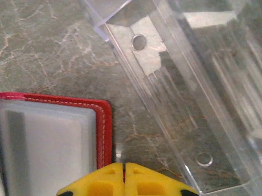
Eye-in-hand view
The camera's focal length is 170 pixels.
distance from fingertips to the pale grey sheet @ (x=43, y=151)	5.1 cm
